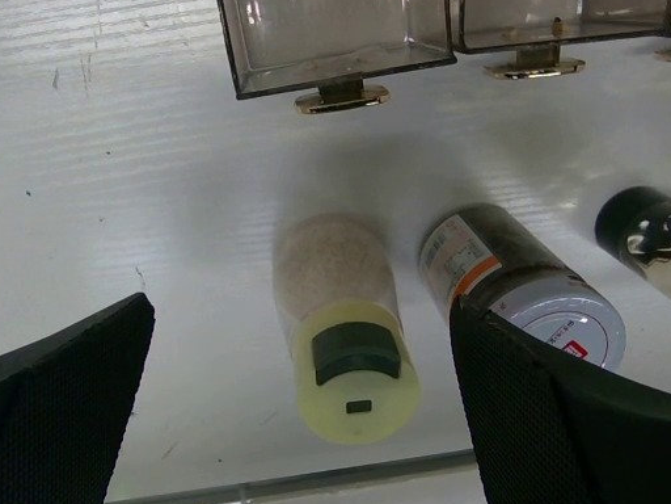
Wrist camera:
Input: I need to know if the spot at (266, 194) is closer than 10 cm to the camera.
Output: No.
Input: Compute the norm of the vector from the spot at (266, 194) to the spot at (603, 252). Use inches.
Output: 7.8
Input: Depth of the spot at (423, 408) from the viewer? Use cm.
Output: 34.1
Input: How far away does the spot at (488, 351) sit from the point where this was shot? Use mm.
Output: 113
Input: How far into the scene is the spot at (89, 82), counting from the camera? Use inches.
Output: 9.1
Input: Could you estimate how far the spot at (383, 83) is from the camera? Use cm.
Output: 24.8
